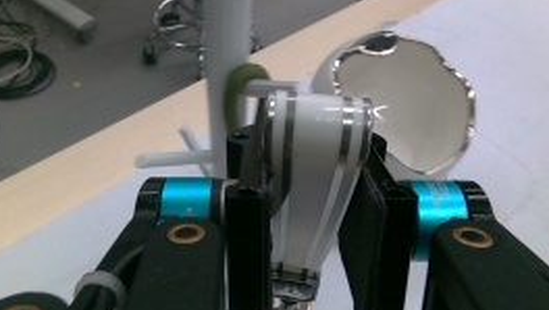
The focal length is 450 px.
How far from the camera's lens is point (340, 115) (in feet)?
0.282

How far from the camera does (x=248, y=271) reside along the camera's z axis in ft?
0.270

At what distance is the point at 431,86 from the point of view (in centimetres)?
39.6

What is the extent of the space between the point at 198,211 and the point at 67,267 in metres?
0.309

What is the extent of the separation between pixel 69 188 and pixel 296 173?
377 millimetres

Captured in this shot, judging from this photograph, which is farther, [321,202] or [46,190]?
[46,190]

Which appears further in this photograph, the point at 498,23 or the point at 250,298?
the point at 498,23

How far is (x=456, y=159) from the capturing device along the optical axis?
1.137 feet

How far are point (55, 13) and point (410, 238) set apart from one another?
170.5 cm

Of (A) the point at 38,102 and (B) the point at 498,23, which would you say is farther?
(A) the point at 38,102

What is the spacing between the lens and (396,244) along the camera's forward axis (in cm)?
8.1

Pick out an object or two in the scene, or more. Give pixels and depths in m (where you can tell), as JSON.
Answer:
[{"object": "white strap", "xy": [312, 190], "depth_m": 0.093}, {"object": "greenish ring", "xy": [233, 96]}, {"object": "white post", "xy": [229, 17], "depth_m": 0.178}]

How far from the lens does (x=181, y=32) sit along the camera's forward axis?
1.532 meters

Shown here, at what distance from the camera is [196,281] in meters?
0.060

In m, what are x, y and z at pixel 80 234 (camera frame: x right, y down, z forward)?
(-0.158, 0.064, 0.364)

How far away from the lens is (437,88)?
393 mm

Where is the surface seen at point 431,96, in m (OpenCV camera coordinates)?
(0.137, -0.051, 0.399)

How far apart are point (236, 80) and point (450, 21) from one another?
481mm
